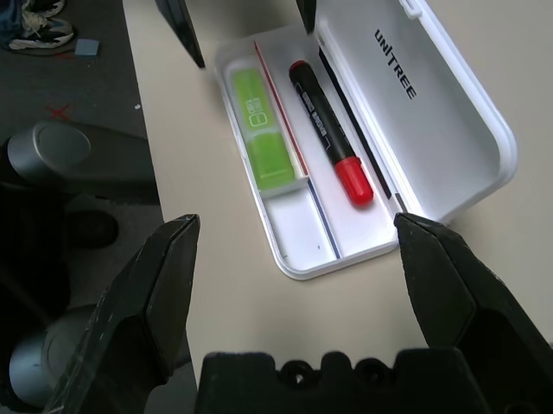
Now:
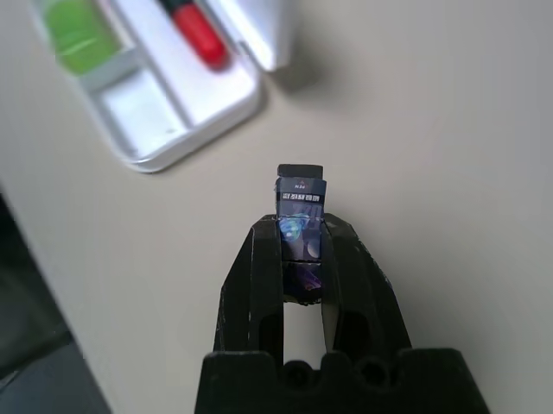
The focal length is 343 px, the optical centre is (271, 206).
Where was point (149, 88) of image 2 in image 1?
[308, 207]
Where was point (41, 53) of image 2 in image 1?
[229, 160]
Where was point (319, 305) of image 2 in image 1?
out of view
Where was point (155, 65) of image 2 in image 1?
[315, 193]
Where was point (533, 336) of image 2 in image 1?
out of view
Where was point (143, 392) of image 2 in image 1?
out of view
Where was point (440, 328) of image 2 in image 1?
out of view
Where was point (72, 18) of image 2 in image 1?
[271, 150]
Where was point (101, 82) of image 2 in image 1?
[271, 194]
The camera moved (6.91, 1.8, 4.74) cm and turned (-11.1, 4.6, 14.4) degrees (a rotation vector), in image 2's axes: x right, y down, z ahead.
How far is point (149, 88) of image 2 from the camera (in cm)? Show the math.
Same point in image 1: (308, 207)
Lens distortion: small
Without the rotation = (308, 207) rotated by (11.1, -4.6, -14.4) degrees = (272, 135)
Shift in x = 272 − 149 = 123 px
Pixels from centre = 272 − 271 = 1 px
Depth = (focal length × move right − pixels from centre × move ahead) / shift = (343 × 6.91 − 1 × 4.74) / 123 = (2370.13 − 4.74) / 123 = 2365.39 / 123 = 19.2 cm
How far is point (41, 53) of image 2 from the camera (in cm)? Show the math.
Same point in image 1: (229, 160)
Lens distortion: small
Without the rotation = (229, 160) rotated by (11.1, -4.6, -14.4) degrees = (179, 106)
Shift in x = 179 − 41 = 138 px
Pixels from centre = 179 − 271 = -92 px
Depth = (focal length × move right − pixels from centre × move ahead) / shift = (343 × 6.91 − (-92) × 4.74) / 138 = (2370.13 − (-436.08)) / 138 = 2806.21 / 138 = 20.3 cm
